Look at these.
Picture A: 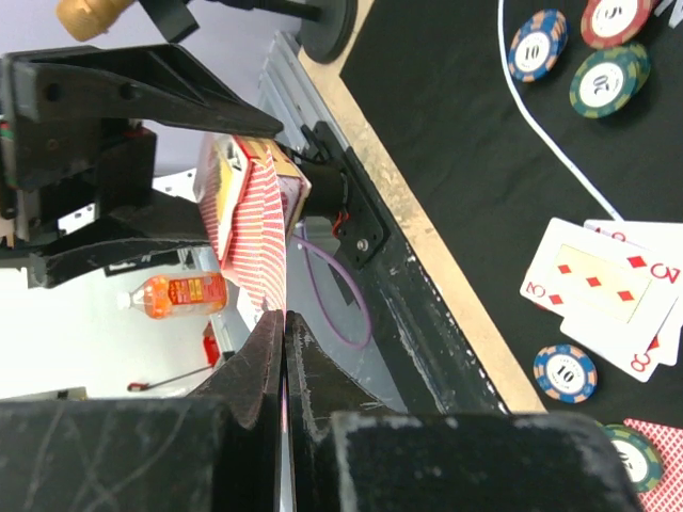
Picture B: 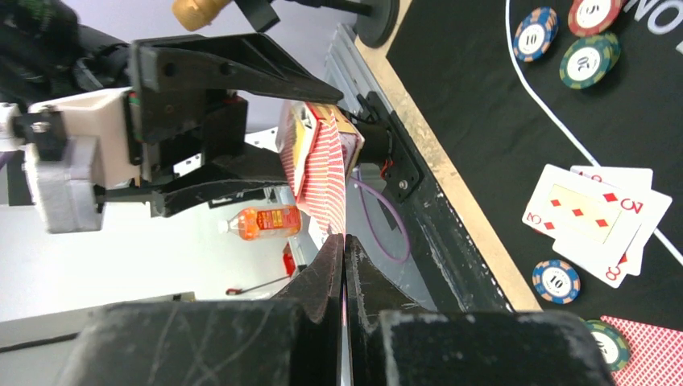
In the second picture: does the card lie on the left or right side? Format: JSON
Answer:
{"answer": "right"}
